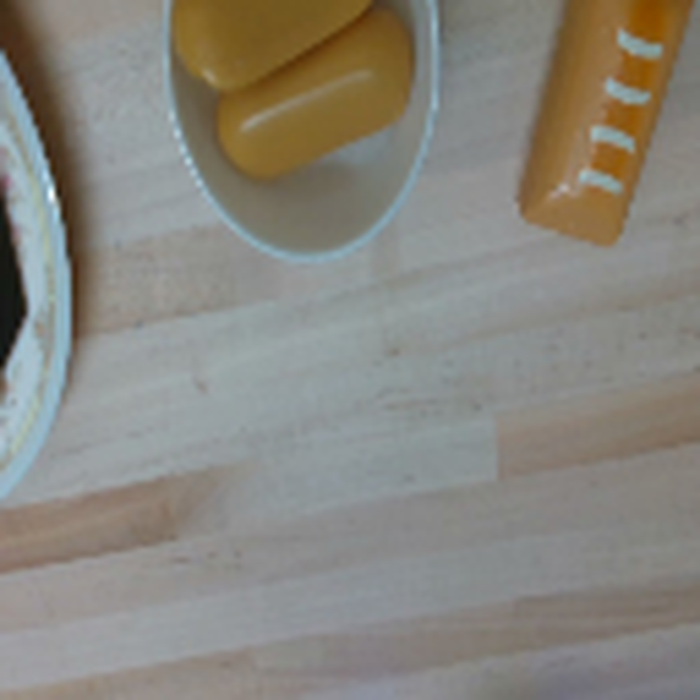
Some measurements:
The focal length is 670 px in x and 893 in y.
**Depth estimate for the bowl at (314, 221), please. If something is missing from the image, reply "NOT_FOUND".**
29.6 cm, roughly.

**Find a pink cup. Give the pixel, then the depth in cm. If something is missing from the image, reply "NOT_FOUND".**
NOT_FOUND

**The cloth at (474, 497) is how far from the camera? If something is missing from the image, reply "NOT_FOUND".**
NOT_FOUND

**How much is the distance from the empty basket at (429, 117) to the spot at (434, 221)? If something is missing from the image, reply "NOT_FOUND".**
NOT_FOUND

